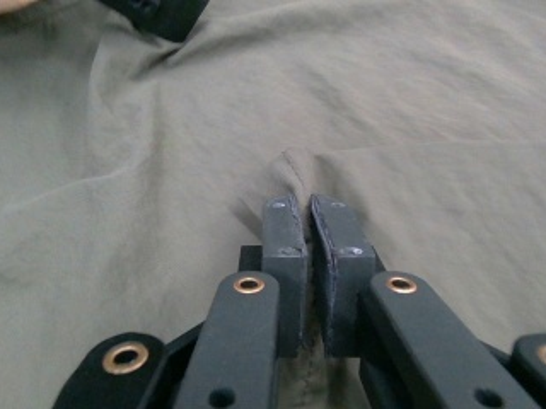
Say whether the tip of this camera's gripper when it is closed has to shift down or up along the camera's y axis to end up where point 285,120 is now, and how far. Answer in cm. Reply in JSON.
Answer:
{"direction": "up", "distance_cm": 3.6}

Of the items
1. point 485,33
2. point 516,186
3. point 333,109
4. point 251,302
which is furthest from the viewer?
point 485,33

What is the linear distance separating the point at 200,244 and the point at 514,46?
6.12 inches

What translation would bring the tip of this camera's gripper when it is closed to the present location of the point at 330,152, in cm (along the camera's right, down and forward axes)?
(0.9, -2.3, 0.5)

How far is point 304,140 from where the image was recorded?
12.4 centimetres

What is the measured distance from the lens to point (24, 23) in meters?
0.182

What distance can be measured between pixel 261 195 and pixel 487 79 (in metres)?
0.105

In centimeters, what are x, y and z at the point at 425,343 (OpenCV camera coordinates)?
(2.3, 2.1, 5.6)

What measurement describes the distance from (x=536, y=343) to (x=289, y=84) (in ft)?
0.388

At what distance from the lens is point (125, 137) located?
13.3 centimetres

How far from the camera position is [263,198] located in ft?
0.360

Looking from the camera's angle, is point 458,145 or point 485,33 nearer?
point 458,145

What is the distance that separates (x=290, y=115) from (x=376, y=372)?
0.092 metres

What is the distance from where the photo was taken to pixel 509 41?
15.8 centimetres

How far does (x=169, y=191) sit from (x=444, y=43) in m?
0.131

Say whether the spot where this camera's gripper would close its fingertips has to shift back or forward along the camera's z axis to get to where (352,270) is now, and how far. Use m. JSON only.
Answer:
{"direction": "back", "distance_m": 0.038}

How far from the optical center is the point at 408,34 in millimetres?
163

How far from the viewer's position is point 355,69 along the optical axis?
0.153 m

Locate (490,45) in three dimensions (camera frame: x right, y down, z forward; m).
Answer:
(0.093, -0.068, 0.157)

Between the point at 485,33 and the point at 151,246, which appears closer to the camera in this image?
the point at 151,246

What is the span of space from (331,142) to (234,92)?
5.0 centimetres

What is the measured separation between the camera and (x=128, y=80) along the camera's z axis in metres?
0.161

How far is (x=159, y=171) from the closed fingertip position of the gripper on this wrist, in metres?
0.049

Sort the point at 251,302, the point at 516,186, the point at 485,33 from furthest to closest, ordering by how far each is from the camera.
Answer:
the point at 485,33, the point at 516,186, the point at 251,302

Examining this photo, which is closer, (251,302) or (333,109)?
(251,302)

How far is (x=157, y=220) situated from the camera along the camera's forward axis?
0.352 feet

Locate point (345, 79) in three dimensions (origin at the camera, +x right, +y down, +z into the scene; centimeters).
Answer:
(2.9, -4.9, 14.6)
